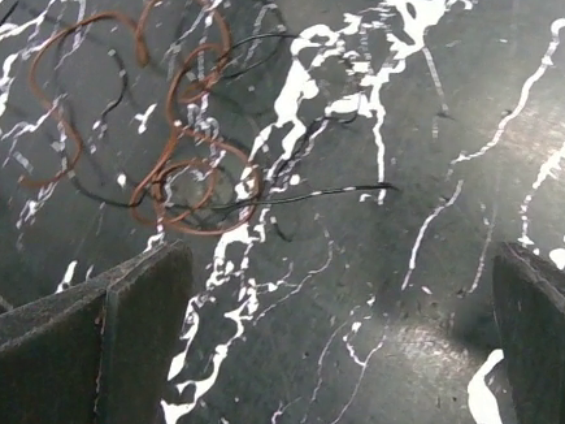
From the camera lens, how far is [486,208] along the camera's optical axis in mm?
231

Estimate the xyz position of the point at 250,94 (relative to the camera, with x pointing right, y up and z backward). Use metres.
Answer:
(-0.015, 0.058, -0.280)

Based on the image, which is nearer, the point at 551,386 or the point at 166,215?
the point at 551,386

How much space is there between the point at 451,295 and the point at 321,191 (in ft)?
0.247

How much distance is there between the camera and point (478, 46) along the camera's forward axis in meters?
0.234

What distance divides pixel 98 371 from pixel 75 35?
26.9 cm

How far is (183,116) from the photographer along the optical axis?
0.970 ft

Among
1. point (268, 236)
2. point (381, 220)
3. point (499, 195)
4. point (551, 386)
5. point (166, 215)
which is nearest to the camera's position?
point (551, 386)

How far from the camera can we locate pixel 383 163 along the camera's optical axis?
0.823 ft

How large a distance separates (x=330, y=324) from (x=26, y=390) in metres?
0.187

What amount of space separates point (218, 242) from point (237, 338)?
0.047 meters

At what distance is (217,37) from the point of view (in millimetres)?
289

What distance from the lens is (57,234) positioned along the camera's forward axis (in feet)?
1.071

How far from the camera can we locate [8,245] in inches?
13.43

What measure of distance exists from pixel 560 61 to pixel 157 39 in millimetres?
201

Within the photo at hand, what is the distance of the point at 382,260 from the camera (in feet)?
0.820

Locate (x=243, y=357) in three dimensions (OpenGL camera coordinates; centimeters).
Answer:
(-1.8, -6.9, -27.7)

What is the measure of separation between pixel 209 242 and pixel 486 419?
152 millimetres

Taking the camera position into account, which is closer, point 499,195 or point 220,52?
point 499,195

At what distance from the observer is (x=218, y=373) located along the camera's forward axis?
0.282 meters

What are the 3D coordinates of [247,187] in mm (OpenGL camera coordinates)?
(-16, 12, -279)

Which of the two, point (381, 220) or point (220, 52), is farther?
point (220, 52)

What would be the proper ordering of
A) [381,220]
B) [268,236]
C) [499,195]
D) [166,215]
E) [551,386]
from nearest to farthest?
[551,386]
[499,195]
[381,220]
[268,236]
[166,215]
